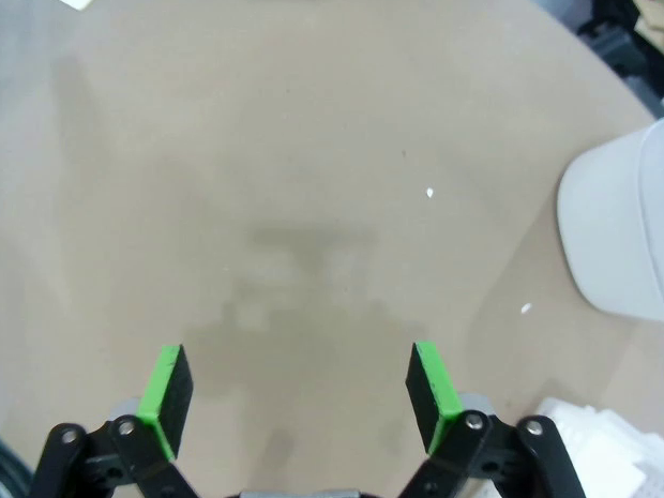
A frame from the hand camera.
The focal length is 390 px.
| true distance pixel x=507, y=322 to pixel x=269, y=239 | 170 mm |
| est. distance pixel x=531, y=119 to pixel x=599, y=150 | 57 mm |
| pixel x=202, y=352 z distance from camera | 238 mm |
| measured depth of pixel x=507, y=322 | 248 mm |
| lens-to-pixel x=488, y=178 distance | 251 mm |
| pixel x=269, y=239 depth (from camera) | 243 mm |
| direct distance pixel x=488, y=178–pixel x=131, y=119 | 254 mm |
